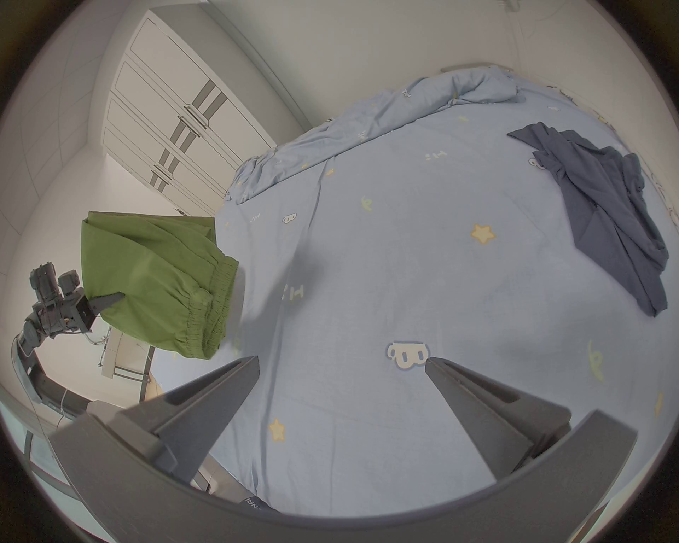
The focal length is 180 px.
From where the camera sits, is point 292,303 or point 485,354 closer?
point 485,354

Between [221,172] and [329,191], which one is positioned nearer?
[329,191]

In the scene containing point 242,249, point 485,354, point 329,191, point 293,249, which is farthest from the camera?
point 242,249

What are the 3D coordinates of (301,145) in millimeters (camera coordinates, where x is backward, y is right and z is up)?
(-660, -158, 522)

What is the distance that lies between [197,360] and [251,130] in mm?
1323

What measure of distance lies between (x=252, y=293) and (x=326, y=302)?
216 mm

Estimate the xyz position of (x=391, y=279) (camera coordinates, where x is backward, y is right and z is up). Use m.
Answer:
(-0.262, 0.076, -0.011)

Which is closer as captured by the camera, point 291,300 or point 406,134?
point 291,300

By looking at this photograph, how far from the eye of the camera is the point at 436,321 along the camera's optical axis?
20.5 centimetres

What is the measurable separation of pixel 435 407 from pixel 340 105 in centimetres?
179.6

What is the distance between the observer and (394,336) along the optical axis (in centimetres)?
22.1

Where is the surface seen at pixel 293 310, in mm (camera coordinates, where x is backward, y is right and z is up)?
(-323, -83, -70)

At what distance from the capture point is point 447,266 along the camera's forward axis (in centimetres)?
23.0

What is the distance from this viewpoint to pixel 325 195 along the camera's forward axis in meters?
0.463

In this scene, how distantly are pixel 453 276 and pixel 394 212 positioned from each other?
0.163 meters

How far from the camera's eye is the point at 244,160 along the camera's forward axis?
3.824 ft

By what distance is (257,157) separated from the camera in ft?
3.111

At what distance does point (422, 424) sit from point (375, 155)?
58.0 cm

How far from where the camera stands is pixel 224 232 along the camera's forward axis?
29.87 inches

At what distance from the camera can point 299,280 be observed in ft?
1.160

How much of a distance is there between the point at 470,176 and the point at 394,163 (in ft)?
0.602

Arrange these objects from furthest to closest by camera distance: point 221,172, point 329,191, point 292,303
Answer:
point 221,172, point 329,191, point 292,303

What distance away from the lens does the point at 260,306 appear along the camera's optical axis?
0.373m
